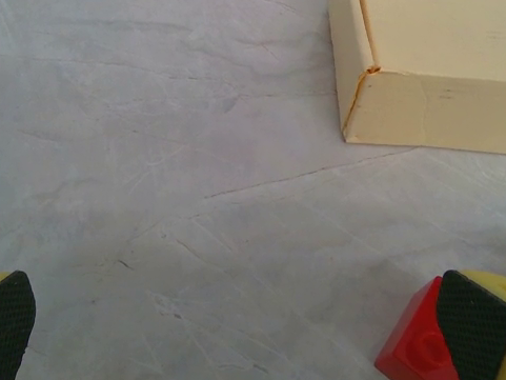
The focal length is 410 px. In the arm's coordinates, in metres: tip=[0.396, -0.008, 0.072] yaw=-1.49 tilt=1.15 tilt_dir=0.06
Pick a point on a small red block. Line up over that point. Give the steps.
Small red block: at (412, 350)
Spot straight below the gripper: (226, 353)
Offset right in the picture ≈ 0.054 m
Offset up in the picture ≈ -0.003 m
Picture right, in the arm's axes = (cos(yaw), sin(yaw)) = (cos(-1.49), sin(-1.49)) = (0.081, -0.997)
Picture up, in the arm's axes = (-sin(yaw), cos(yaw)) = (0.997, 0.081)
Move = offset right × picture right + offset up × picture up = 0.054 × (0.081, -0.997) + (-0.003) × (0.997, 0.081) = (0.001, -0.054) m
Goal = tip + move = (0.396, -0.008) + (0.001, -0.054) = (0.397, -0.062) m
Distance to move = √(0.001² + (-0.054)²) = 0.054 m
Lined up before moving (within 0.02 m)? 0.054 ≥ 0.02, so no
